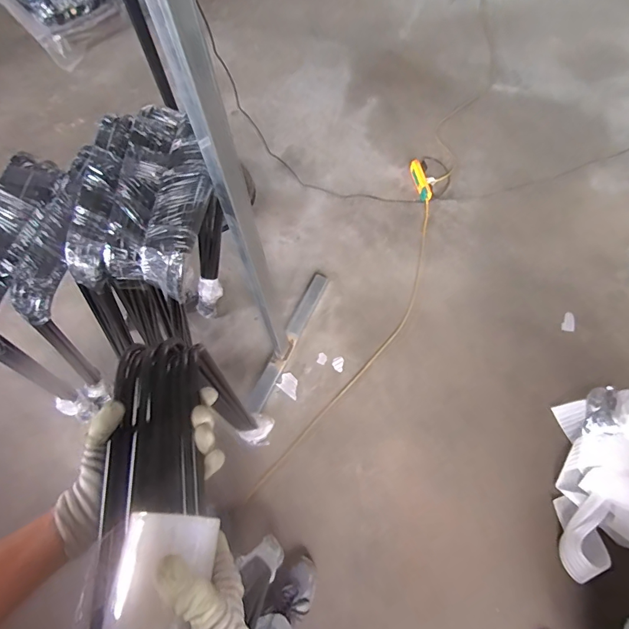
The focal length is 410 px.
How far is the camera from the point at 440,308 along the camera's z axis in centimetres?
142.9

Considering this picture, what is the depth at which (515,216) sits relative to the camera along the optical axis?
5.251 feet

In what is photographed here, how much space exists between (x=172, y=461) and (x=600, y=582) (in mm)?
1323

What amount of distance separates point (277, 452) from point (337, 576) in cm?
37.1

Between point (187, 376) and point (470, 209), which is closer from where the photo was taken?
point (187, 376)

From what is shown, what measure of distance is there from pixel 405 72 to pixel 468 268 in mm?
1046

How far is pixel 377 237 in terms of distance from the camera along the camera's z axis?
5.220ft

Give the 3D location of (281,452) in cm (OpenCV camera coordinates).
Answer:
(-10.2, 42.9, 126.5)

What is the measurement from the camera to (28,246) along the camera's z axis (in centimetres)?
64.3

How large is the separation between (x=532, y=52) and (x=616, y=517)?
6.627ft

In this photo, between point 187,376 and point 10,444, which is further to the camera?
point 10,444

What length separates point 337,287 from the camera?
1535 mm

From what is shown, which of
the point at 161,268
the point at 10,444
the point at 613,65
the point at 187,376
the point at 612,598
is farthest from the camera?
the point at 613,65

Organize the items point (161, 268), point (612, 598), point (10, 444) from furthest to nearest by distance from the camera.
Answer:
point (10, 444)
point (612, 598)
point (161, 268)

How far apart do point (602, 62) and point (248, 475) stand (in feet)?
7.756

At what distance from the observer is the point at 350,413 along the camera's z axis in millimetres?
1299

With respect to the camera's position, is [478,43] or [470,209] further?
[478,43]

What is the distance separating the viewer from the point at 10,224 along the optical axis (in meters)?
0.658

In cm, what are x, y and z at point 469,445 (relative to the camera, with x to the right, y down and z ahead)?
(47.0, 39.5, 122.8)

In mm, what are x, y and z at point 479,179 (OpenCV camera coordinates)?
(675, -552, 1662)

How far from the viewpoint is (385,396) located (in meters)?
1.305

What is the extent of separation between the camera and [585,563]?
103.0 cm

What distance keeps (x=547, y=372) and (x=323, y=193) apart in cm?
106.2
